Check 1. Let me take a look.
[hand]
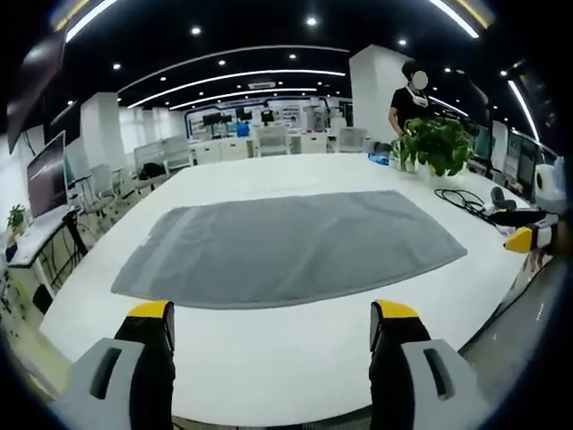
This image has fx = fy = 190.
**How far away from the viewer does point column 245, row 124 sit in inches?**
roughly 131.0 in

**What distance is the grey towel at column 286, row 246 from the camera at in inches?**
roughly 13.5 in

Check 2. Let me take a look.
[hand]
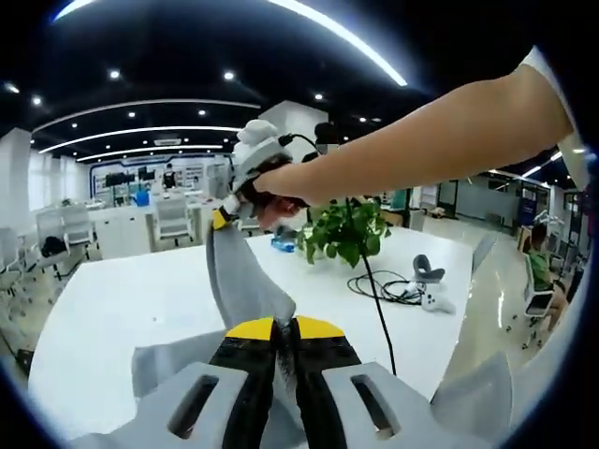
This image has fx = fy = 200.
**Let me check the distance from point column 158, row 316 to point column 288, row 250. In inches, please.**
roughly 28.4 in

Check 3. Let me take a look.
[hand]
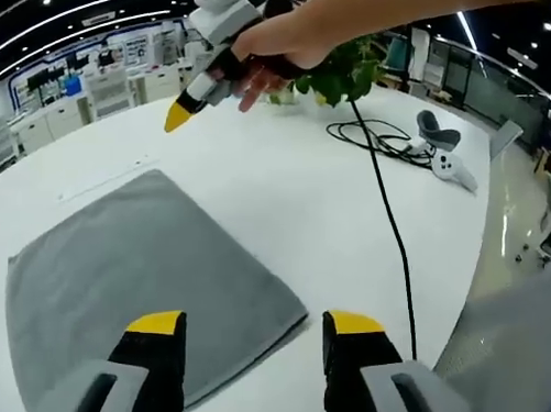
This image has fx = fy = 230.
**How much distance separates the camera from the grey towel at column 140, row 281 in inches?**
roughly 9.2 in

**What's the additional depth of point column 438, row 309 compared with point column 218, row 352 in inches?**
roughly 1.2 in

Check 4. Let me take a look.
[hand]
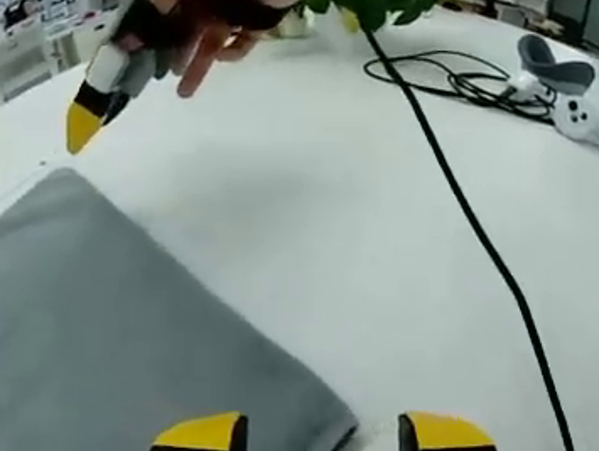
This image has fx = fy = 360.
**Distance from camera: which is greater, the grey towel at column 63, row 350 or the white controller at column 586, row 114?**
the white controller

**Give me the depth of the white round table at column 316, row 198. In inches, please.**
roughly 11.1 in

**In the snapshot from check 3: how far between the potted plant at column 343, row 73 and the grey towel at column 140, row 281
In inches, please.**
roughly 25.1 in

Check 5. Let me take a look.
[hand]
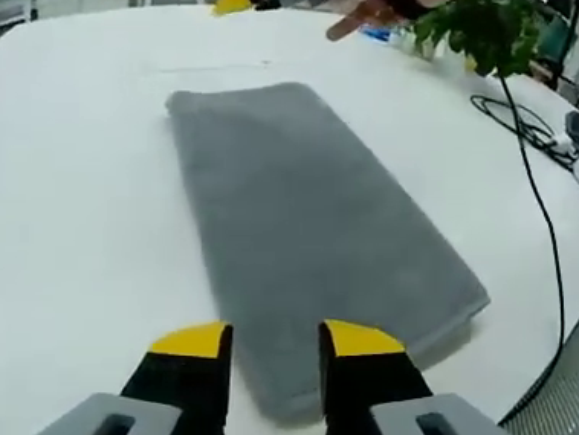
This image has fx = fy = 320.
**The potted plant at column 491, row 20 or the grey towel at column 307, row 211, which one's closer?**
the grey towel

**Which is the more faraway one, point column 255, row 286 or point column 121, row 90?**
point column 121, row 90

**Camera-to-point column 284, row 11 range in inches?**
roughly 37.9 in

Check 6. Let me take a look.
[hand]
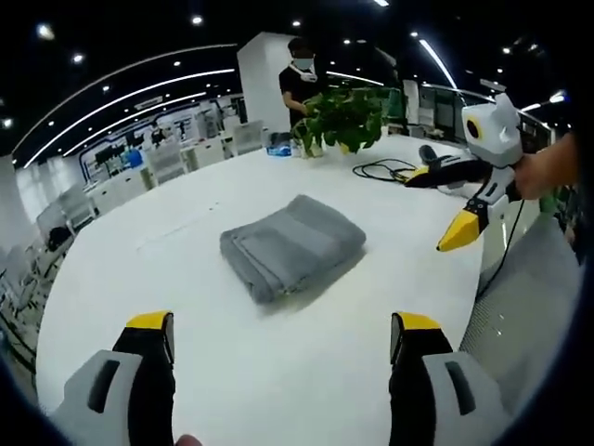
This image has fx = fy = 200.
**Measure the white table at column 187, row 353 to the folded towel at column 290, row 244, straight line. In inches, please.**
roughly 8.6 in

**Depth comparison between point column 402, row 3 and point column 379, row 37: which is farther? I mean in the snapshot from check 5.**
point column 379, row 37

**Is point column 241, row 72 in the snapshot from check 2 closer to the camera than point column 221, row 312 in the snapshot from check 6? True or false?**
false

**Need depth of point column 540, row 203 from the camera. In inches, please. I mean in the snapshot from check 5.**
roughly 14.7 in

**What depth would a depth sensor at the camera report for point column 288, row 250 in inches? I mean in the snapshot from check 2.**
roughly 41.1 in

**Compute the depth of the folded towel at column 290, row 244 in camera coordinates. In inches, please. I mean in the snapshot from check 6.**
roughly 11.8 in

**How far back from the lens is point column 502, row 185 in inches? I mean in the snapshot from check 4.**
roughly 11.5 in

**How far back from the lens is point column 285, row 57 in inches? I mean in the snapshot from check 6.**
roughly 98.4 in

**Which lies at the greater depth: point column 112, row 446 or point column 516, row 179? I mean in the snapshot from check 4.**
point column 516, row 179

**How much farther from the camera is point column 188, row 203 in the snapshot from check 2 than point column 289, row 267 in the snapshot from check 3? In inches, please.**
98.6 in

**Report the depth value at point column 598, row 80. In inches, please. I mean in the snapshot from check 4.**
roughly 27.0 in

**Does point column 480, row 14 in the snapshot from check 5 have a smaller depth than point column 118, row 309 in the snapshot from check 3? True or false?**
false

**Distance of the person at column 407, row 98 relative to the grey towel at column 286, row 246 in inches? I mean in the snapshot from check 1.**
roughly 75.3 in

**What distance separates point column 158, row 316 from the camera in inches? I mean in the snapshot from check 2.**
roughly 17.5 in

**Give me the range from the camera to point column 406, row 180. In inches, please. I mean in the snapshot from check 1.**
roughly 26.0 in

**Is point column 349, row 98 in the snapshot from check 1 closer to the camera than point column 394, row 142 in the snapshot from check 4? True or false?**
false

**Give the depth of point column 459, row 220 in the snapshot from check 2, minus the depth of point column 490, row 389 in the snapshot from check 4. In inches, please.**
173.2 in

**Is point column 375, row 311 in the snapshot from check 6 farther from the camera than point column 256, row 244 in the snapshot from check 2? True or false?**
false

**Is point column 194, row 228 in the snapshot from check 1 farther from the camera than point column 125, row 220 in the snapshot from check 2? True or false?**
false

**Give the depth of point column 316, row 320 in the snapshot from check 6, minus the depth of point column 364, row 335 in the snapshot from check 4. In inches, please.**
1.3 in

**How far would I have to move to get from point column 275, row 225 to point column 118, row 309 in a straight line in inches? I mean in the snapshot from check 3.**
roughly 9.1 in

